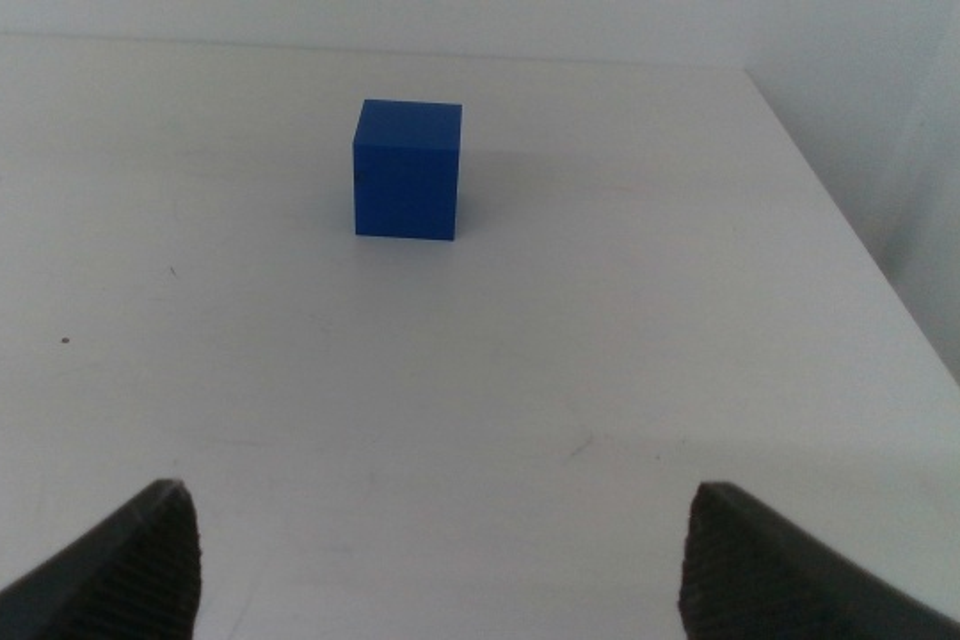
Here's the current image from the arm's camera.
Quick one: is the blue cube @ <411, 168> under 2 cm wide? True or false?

false

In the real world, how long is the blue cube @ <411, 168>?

approximately 7.2 cm

